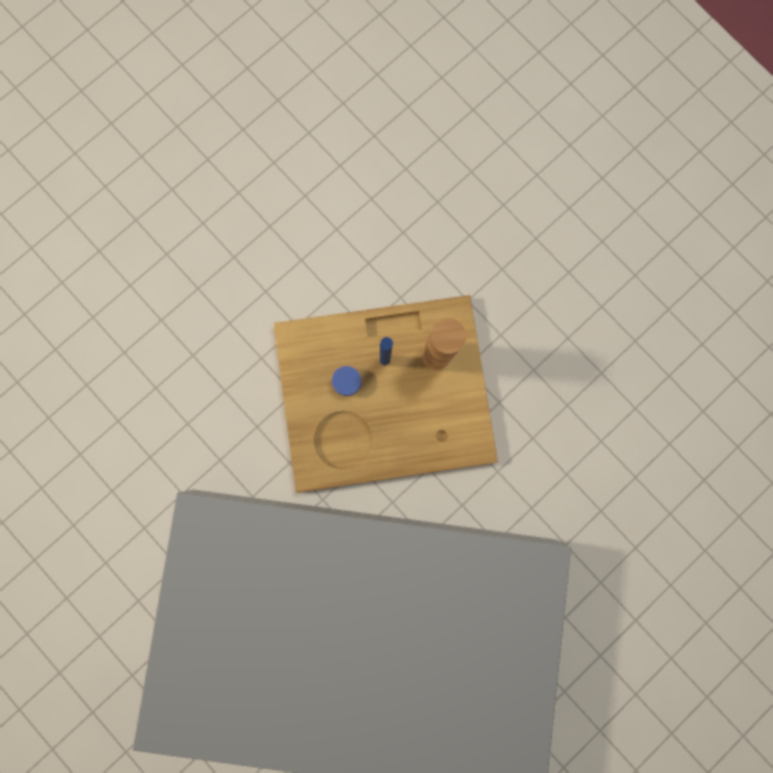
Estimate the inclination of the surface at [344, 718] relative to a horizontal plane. 0 degrees
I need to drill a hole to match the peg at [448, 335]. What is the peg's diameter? 1.8 cm
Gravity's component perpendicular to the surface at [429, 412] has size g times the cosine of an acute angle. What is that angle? 0 degrees
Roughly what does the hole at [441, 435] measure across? 0.7 cm
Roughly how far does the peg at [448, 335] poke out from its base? 6.2 cm
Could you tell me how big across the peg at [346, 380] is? 1.7 cm
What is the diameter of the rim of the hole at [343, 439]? 3.4 cm
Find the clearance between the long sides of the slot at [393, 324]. 1.2 cm
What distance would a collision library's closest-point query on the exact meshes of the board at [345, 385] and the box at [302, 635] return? 0.7 cm
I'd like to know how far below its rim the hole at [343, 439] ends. 0.3 cm
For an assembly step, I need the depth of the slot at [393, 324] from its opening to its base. 0.5 cm
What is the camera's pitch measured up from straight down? 6 degrees
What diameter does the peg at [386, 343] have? 0.7 cm
